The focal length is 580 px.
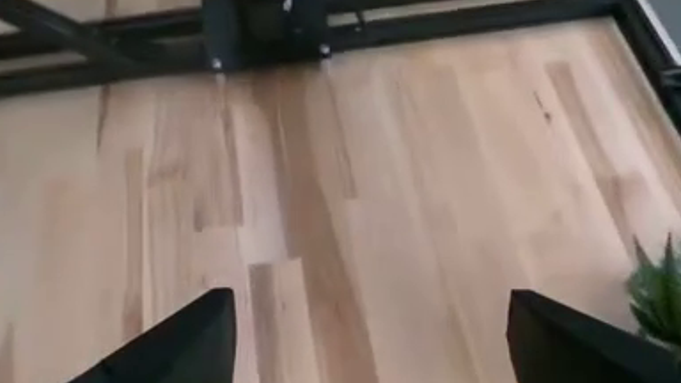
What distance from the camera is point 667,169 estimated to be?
51.7 cm

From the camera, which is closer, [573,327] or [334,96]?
[573,327]

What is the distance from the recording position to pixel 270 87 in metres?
0.571

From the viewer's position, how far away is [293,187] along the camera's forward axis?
51.1cm

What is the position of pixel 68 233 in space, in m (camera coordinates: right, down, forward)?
(-0.236, 0.036, 0.488)

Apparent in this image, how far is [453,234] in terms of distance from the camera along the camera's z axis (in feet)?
1.595

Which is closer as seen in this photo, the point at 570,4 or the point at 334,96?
the point at 334,96

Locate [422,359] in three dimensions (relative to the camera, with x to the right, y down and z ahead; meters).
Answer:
(0.062, 0.127, 0.432)

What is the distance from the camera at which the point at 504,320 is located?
0.447 metres

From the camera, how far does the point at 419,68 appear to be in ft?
1.913

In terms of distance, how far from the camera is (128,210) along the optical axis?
1.640 ft

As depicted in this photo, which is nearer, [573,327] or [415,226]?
[573,327]

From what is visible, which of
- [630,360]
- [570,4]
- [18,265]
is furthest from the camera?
[570,4]

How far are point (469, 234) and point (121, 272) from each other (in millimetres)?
292

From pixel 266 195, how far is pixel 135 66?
19.7 centimetres

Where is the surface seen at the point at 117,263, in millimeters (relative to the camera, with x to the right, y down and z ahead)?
(-186, 60, 473)

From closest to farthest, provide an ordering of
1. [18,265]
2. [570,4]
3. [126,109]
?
[18,265] < [126,109] < [570,4]

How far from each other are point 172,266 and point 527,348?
1.353 ft

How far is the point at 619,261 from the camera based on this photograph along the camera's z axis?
0.472 m

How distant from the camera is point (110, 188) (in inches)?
20.15

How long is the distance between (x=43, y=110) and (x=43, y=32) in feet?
0.278

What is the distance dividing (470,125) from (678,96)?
194 millimetres

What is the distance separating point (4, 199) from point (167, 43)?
8.57 inches
